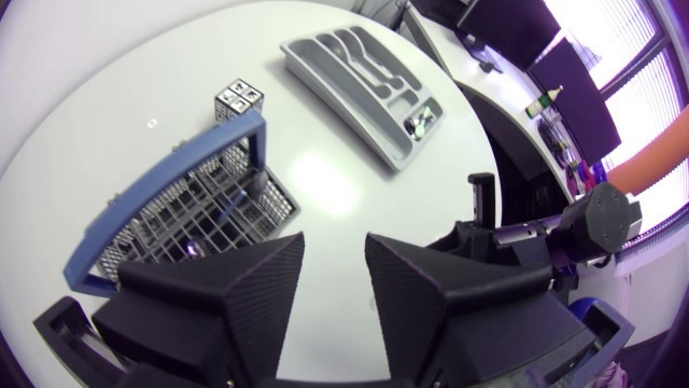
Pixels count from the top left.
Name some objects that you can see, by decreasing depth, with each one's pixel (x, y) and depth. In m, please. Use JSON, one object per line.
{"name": "gray cutlery tray", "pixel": [354, 73], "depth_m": 0.486}
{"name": "black and white cube", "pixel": [238, 97], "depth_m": 0.355}
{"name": "blue dishwasher cutlery basket", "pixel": [215, 193], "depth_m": 0.227}

